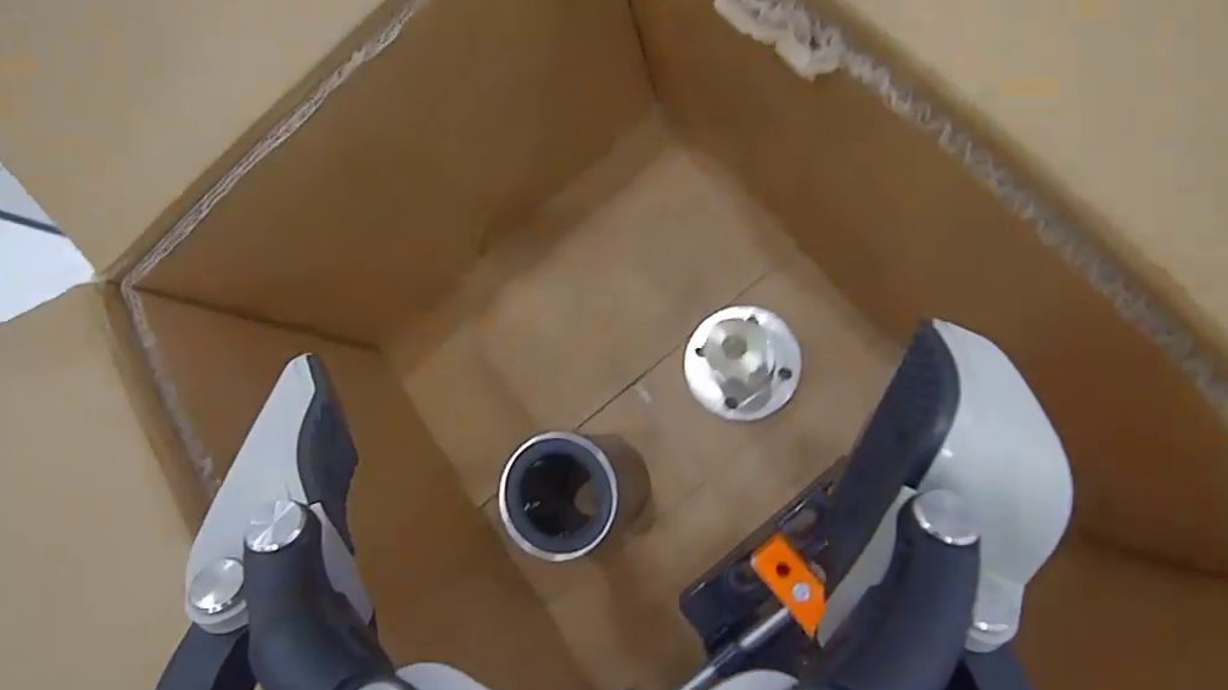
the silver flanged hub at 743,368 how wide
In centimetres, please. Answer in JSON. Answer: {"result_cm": 5.6}
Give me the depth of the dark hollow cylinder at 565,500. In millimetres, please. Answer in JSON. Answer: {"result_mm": 262}
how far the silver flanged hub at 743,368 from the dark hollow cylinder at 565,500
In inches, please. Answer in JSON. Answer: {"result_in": 4.1}
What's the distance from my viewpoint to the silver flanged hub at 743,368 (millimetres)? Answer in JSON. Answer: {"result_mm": 287}
